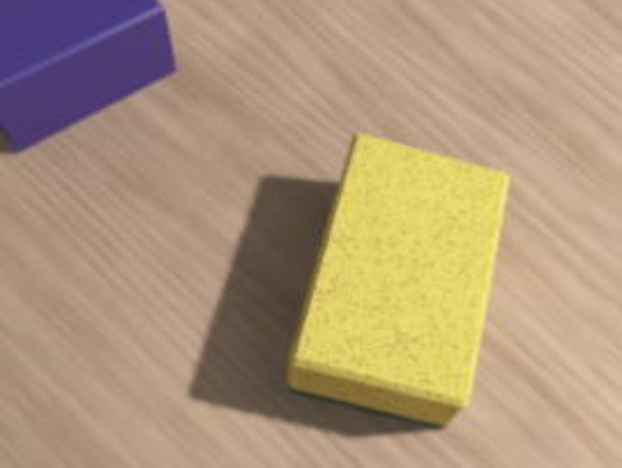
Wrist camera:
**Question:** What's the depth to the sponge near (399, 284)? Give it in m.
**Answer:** roughly 0.240 m

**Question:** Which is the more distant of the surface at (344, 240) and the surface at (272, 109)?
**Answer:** the surface at (272, 109)

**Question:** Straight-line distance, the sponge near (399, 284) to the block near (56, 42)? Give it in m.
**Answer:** roughly 0.146 m

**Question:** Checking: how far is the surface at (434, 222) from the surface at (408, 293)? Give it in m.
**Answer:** roughly 0.029 m

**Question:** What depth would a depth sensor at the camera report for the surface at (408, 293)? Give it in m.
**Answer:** roughly 0.238 m

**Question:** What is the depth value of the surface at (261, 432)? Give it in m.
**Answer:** roughly 0.252 m

